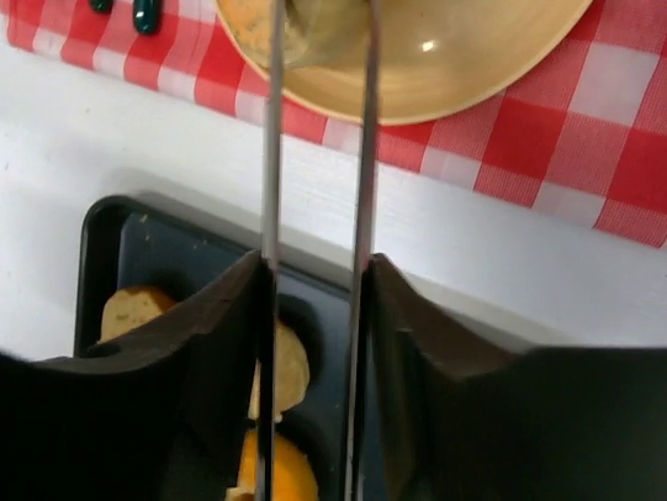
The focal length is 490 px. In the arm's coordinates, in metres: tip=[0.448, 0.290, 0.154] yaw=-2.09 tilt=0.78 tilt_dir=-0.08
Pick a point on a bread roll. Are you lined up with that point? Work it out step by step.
Bread roll: pixel (292, 372)
Where the gripper would land if lowered straight down: (418, 196)
Error right in the picture ~ -0.068 m
Error up in the picture ~ -0.108 m
Picture right, in the arm's axes = (cos(yaw), sin(yaw)) = (cos(-2.09), sin(-2.09)) = (-0.496, -0.868)
Picture up, in the arm's axes = (-sin(yaw), cos(yaw)) = (0.868, -0.496)
Move = error right * picture right + error up * picture up = -0.068 * (-0.496, -0.868) + (-0.108) * (0.868, -0.496) = (-0.060, 0.113) m
New position = tip + move = (0.448, 0.290) + (-0.060, 0.113) = (0.388, 0.403) m
Distance to move = sqrt((-0.060)**2 + 0.113**2) = 0.128 m
Lined up (within 0.02 m)? 0.128 >= 0.02, so no
